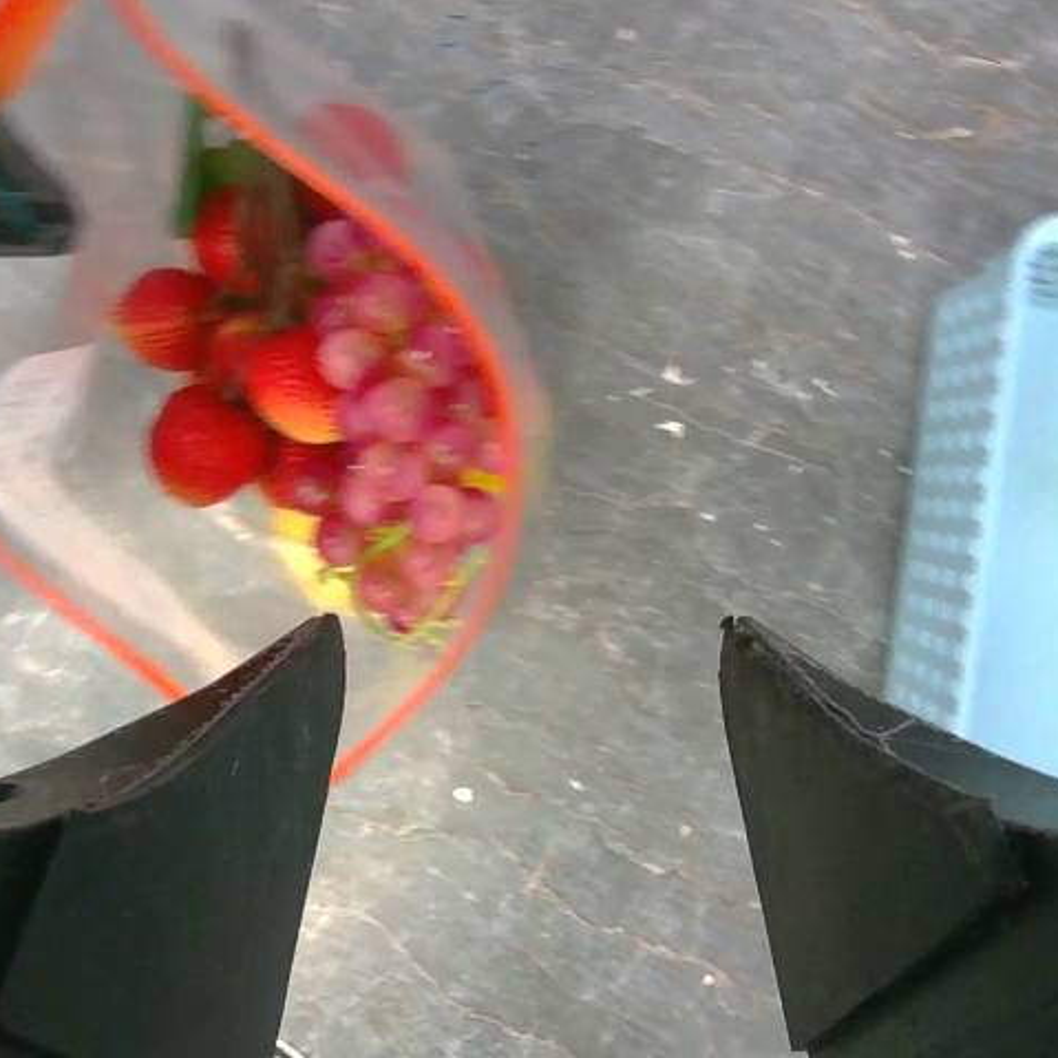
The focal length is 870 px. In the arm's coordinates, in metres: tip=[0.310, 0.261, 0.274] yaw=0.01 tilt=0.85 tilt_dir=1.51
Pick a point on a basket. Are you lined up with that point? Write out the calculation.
Basket: at (984, 551)
Going straight down, the gripper lands at: (493, 542)
Gap right in the picture ≈ 0.193 m
Gap up in the picture ≈ -0.001 m
Picture right, in the arm's axes = (cos(yaw), sin(yaw)) = (cos(0.01), sin(0.01)) = (1.000, 0.010)
Picture up, in the arm's axes = (-sin(yaw), cos(yaw)) = (-0.010, 1.000)
Move = gap right × picture right + gap up × picture up = 0.193 × (1.000, 0.010) + (-0.001) × (-0.010, 1.000) = (0.193, 0.001) m
Target = tip + move = (0.310, 0.261) + (0.193, 0.001) = (0.503, 0.262) m
Distance to move = √(0.193² + 0.001²) = 0.193 m
Lined up (within 0.02 m)? 0.193 ≥ 0.02, so no
